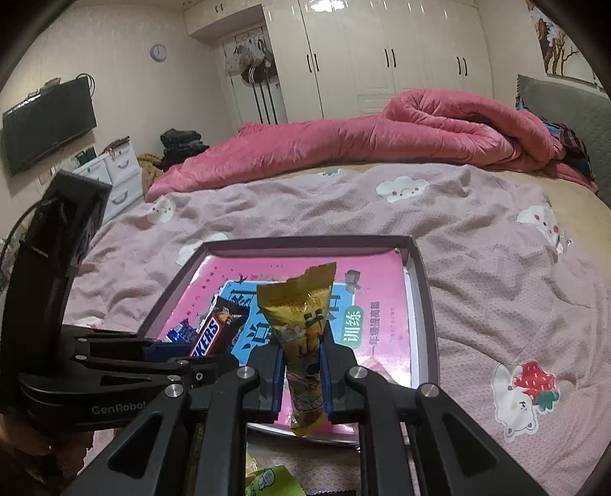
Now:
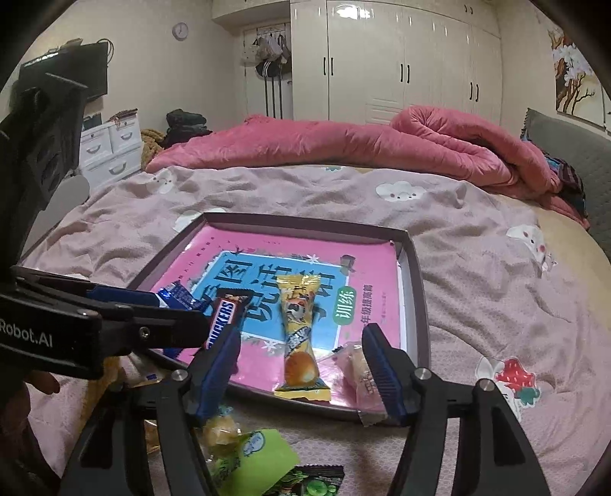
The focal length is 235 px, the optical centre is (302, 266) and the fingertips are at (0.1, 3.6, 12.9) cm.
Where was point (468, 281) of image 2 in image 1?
[480, 283]
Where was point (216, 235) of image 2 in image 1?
[219, 264]
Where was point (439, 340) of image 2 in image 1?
[451, 354]
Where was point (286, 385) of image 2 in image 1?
[300, 421]
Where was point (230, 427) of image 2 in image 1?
[248, 463]
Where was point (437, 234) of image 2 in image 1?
[444, 232]
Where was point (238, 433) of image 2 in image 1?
[254, 469]
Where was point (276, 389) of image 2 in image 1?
[290, 426]
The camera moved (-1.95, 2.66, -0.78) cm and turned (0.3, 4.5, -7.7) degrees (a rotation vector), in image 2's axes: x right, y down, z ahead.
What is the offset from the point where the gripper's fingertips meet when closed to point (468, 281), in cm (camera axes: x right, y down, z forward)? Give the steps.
Same point in image 1: (480, 283)
Lens distortion: too large to triangulate
Depth by eye ≈ 22.0 cm
Right of the camera ≈ 18.9 cm
Down from the camera ≈ 1.6 cm
From the fingertips = (right, down, depth) − fingertips = (18.9, 1.6, 22.0) − (0.1, 3.6, 12.9) = (18.8, -2.0, 9.1) cm
Would the fingertips close on that exact spot? no
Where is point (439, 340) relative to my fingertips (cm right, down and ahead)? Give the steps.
Same point in image 1: (451, 354)
Lens distortion: too large to triangulate
Depth by eye ≈ 18.7 cm
Right of the camera ≈ 12.9 cm
Down from the camera ≈ 7.0 cm
From the fingertips = (right, down, depth) − fingertips = (12.9, 7.0, 18.7) − (0.1, 3.6, 12.9) = (12.8, 3.4, 5.8) cm
Would the fingertips close on that exact spot? no
